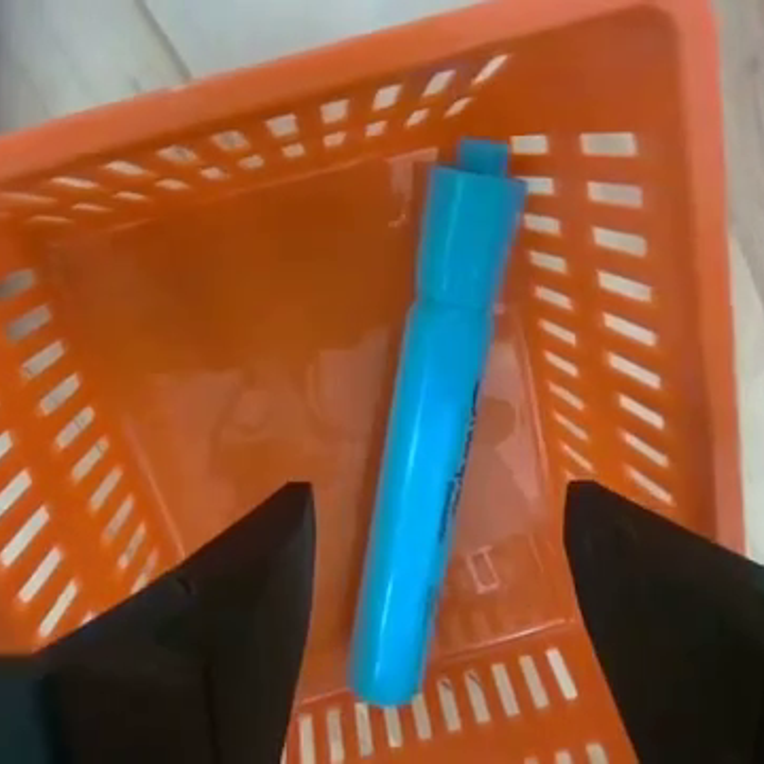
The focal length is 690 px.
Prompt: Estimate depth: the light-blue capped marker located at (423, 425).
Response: Approx. 130 mm.

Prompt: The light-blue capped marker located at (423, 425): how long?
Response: Approx. 117 mm.

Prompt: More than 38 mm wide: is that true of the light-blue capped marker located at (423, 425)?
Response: No.

